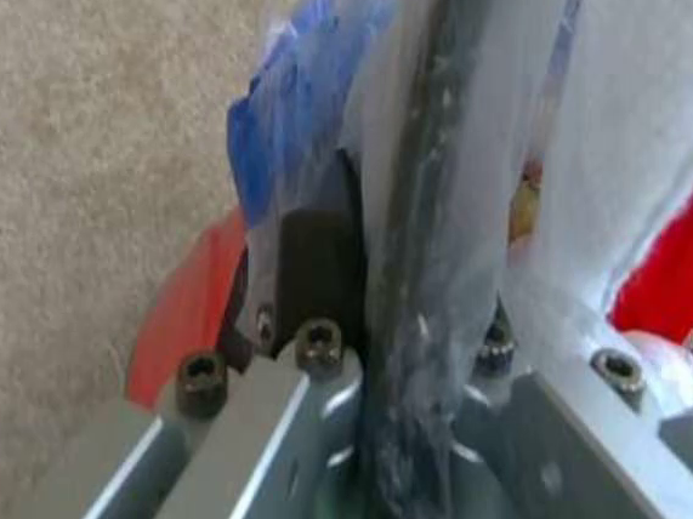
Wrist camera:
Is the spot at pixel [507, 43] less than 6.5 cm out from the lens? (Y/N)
N

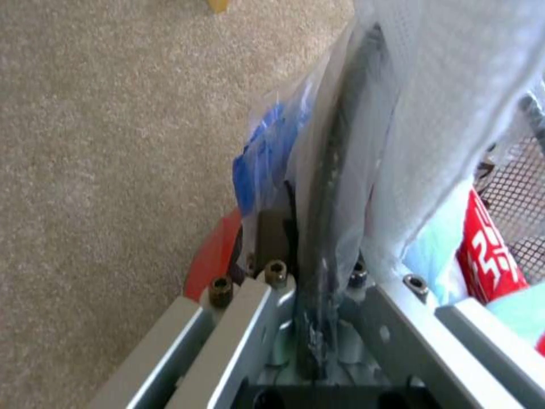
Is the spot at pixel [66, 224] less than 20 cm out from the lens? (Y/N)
N

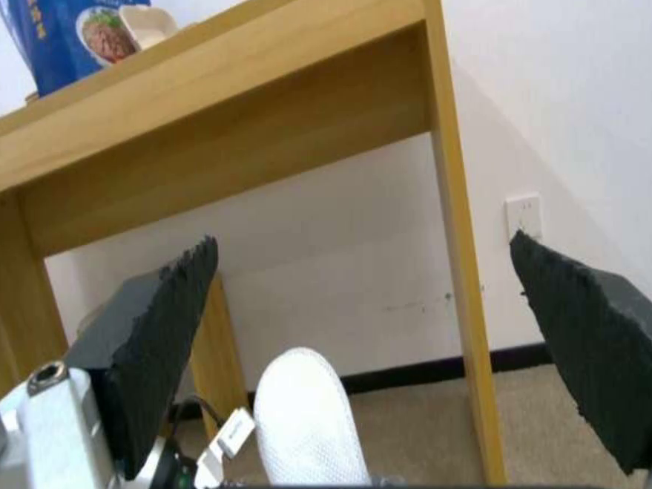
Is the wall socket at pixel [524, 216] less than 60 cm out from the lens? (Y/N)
N

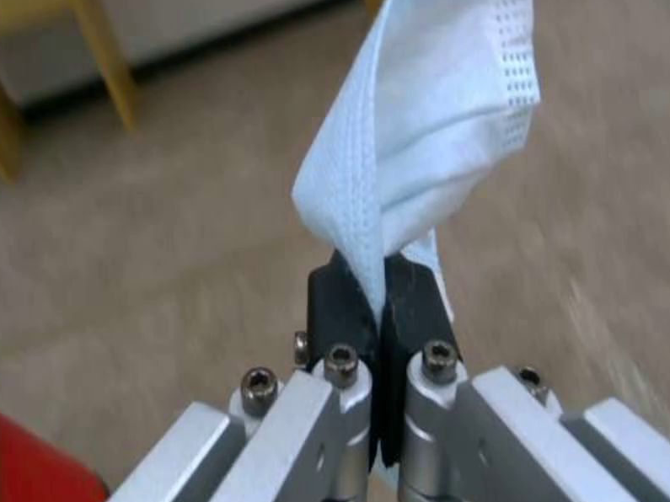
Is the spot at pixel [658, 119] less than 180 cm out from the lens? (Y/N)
Y

